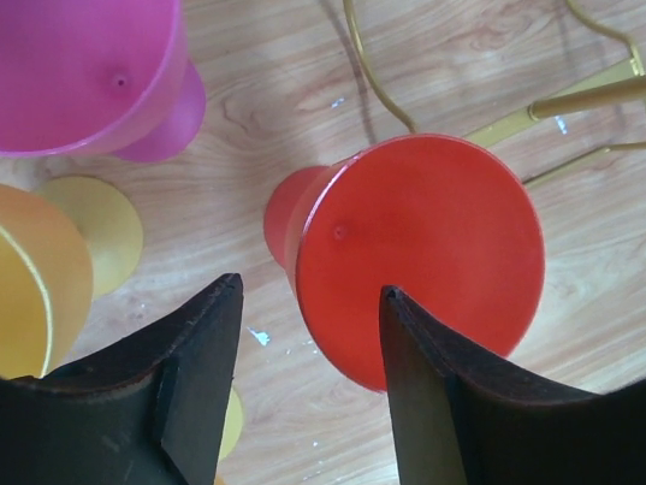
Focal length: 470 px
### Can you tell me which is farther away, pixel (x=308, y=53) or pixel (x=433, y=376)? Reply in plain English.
I think pixel (x=308, y=53).

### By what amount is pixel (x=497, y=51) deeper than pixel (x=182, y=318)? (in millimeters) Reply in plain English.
Roughly 208 millimeters farther from the camera.

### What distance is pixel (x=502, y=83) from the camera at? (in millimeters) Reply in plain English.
317 millimeters from the camera.

